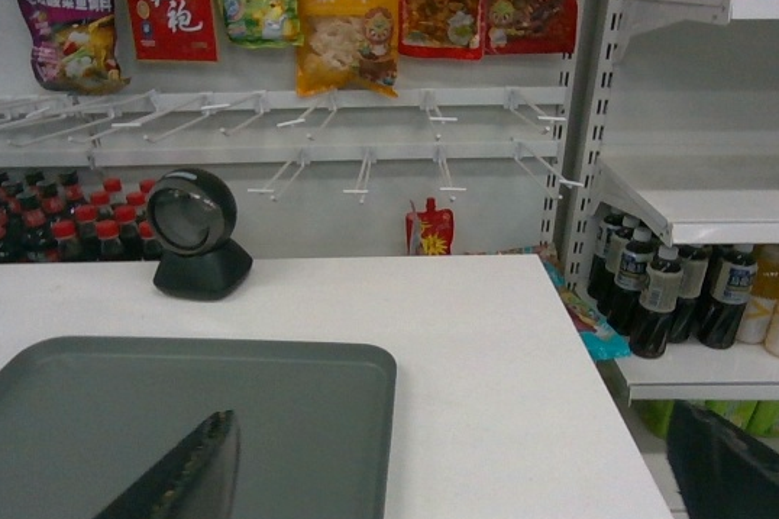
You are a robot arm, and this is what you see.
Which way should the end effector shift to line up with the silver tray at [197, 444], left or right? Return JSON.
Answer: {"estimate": "left"}
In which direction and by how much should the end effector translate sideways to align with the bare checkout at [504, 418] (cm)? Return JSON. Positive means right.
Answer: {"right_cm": 7.4}
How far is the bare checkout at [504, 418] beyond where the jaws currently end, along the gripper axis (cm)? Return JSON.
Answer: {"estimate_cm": 28.8}
